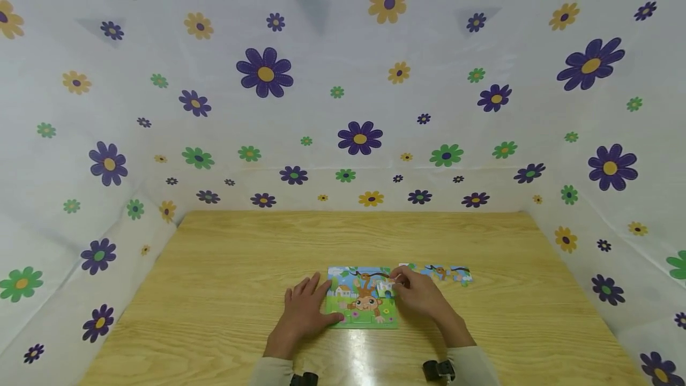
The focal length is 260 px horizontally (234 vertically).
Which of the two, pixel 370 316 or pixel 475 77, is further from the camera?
pixel 370 316

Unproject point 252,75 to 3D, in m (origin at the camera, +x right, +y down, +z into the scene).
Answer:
(-0.163, -0.237, 0.479)

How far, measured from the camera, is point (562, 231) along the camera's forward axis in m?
0.616

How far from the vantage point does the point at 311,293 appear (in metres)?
0.550

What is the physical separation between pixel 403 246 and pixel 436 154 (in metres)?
0.268

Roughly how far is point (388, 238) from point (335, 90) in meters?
0.425

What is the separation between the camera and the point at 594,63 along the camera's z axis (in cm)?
46.1

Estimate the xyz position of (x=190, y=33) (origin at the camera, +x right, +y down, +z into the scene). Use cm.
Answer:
(-24.5, -28.8, 42.9)

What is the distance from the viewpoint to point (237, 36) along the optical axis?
0.429 m

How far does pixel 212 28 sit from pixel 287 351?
58.8 centimetres

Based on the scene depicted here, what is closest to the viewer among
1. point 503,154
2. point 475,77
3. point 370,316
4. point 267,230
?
point 475,77

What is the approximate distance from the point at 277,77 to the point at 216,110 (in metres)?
0.150

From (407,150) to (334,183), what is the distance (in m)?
0.208

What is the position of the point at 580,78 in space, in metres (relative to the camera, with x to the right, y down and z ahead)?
(0.436, -0.232, 0.481)

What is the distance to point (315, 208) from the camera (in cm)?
76.8

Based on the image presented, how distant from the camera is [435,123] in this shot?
0.552m

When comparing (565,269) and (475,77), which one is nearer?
(475,77)

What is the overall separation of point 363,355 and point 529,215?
1.940ft

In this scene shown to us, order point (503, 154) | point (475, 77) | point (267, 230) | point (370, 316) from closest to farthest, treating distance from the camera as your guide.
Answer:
point (475, 77) → point (370, 316) → point (503, 154) → point (267, 230)

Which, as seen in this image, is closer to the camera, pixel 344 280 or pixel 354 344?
pixel 354 344

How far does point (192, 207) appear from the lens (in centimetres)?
76.4

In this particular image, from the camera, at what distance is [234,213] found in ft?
2.558

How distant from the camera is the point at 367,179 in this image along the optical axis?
0.680 meters
